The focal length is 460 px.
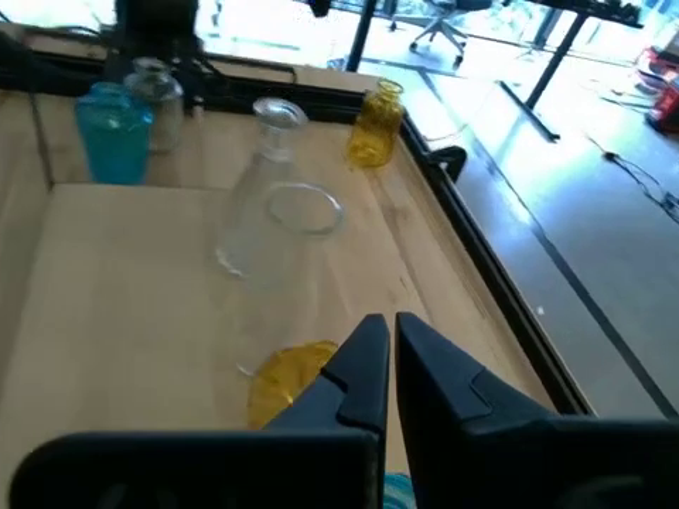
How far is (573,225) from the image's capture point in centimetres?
242.7

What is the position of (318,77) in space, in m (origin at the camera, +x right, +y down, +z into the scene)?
(-0.035, -0.306, 0.799)

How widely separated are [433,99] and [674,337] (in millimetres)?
1960

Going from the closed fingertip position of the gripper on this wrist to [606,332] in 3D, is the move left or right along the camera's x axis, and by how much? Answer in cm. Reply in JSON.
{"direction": "right", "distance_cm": 109.3}

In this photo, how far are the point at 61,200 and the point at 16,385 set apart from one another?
0.579 feet

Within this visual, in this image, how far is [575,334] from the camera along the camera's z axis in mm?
1832

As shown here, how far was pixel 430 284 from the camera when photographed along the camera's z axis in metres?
0.518

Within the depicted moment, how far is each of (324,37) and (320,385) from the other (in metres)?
3.462

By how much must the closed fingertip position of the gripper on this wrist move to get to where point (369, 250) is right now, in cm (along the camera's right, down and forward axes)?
(2.3, -2.3, 42.1)

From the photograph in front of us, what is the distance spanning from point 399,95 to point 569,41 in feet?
9.955

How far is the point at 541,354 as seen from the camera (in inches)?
18.45

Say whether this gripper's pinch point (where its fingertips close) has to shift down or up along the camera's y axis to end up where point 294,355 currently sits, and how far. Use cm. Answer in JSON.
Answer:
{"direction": "down", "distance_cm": 3.5}

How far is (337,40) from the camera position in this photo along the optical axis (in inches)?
125.92

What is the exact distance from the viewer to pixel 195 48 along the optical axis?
2.055 feet

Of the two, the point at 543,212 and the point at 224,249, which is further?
the point at 543,212

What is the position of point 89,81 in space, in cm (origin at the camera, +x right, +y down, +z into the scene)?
(-31.3, -21.7, 58.1)

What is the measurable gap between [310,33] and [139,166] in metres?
3.030

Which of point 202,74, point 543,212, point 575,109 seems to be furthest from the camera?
point 575,109

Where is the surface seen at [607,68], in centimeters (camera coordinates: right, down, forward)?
(246.6, -171.1, 418.4)

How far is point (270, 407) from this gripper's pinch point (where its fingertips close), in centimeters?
14.8

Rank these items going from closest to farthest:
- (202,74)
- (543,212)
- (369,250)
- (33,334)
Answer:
(33,334) → (369,250) → (202,74) → (543,212)

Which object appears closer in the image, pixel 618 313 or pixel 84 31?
pixel 84 31

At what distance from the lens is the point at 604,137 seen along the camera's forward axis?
336.0 cm

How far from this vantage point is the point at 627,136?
3.500 metres

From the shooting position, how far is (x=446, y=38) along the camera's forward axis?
378.9cm

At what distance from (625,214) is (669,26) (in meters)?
2.607

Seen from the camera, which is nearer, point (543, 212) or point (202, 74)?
point (202, 74)
